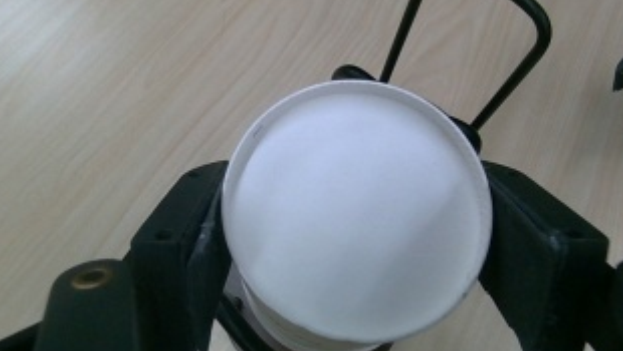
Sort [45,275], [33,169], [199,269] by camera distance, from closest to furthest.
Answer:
[199,269]
[45,275]
[33,169]

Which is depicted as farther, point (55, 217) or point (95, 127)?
point (95, 127)

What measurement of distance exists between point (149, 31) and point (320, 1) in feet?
0.458

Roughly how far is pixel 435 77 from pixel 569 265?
28.5 centimetres

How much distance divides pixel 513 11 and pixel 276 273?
372mm

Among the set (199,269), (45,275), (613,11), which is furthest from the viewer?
(613,11)

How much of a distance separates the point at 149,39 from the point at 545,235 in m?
0.329

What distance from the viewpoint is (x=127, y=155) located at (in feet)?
0.963

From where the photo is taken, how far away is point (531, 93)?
1.091ft

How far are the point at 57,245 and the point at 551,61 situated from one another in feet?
1.253

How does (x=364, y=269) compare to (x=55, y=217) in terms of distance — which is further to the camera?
(x=55, y=217)

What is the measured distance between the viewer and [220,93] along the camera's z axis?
31.7 cm

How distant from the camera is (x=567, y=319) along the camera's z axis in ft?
0.238

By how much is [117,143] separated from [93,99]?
0.042 m

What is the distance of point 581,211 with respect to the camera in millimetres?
295

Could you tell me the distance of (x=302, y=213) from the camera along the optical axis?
0.083 m

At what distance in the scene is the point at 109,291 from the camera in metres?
0.063

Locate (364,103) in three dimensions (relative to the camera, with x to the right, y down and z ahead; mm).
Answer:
(11, -15, 88)

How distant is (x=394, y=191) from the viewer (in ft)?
0.276

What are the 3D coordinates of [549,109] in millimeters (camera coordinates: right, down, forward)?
(179, -50, 327)

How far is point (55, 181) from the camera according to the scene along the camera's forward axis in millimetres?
283

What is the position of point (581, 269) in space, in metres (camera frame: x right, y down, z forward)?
(0.043, 0.015, 0.070)
